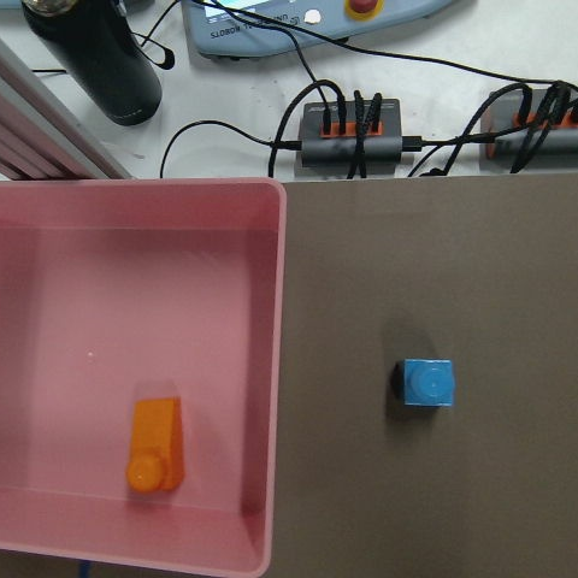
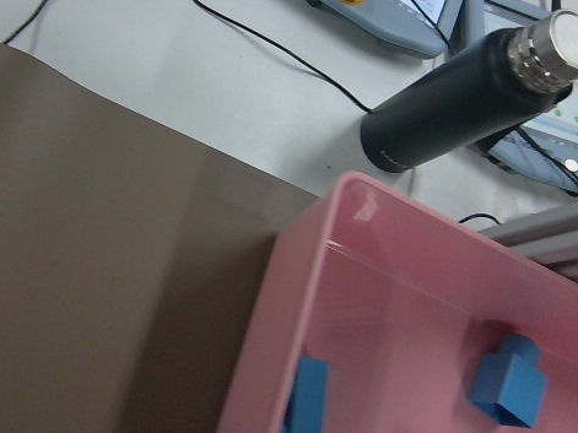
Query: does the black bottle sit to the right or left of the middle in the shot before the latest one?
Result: Left.
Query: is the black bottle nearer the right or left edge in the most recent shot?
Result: Right.
